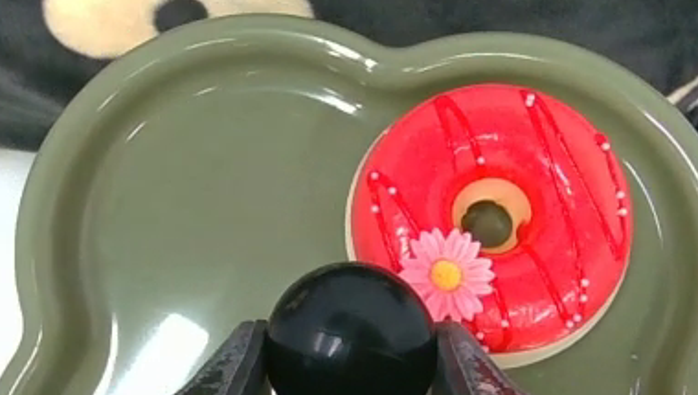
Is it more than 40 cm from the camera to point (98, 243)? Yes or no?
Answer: No
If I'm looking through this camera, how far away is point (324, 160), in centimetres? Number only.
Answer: 22.4
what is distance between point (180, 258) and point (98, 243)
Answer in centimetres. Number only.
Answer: 2.4
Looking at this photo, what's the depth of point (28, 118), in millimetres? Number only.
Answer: 374
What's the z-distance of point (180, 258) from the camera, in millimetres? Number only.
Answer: 221
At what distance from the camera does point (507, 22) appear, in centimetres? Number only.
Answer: 31.6
